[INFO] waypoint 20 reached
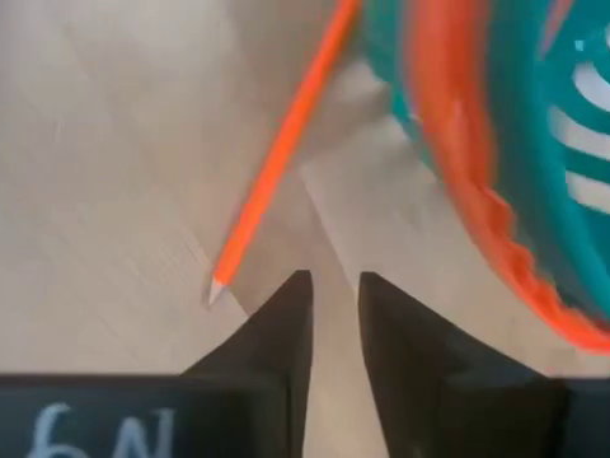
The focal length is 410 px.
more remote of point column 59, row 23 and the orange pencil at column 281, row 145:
the orange pencil at column 281, row 145
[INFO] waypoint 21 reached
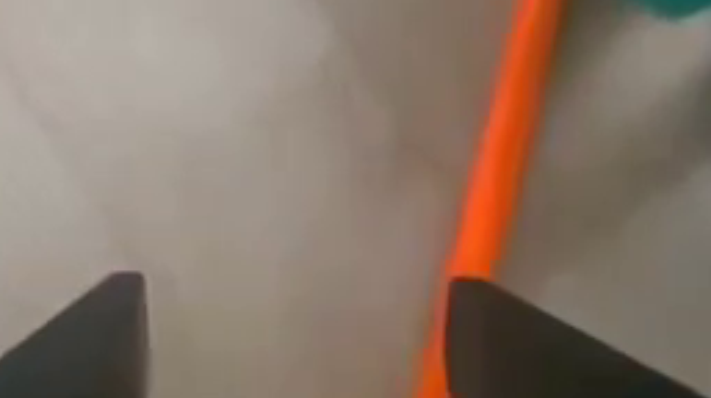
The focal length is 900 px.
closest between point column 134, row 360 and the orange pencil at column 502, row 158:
point column 134, row 360
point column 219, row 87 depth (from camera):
13.7 centimetres
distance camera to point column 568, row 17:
14.8 centimetres
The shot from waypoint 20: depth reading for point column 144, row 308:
15.6 centimetres
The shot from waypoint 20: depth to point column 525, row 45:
7.2 centimetres
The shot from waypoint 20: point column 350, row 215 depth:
17.9 centimetres
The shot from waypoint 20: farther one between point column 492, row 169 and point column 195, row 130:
point column 195, row 130
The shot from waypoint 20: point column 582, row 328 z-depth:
14.0 centimetres
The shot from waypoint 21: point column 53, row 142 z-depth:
13.1 centimetres
